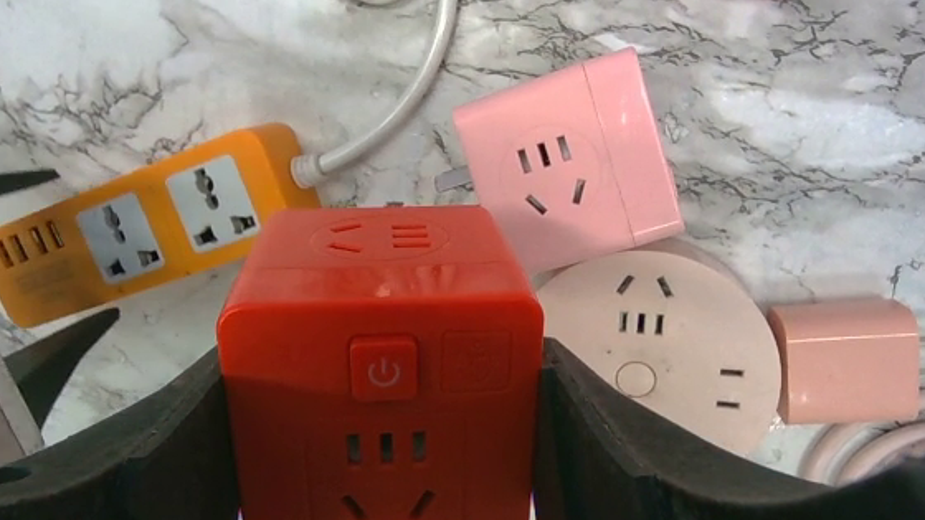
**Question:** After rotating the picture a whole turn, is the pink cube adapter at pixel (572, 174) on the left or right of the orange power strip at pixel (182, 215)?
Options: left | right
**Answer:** right

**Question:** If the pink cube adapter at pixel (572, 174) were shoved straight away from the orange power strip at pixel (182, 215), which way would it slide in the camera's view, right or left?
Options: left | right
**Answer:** right

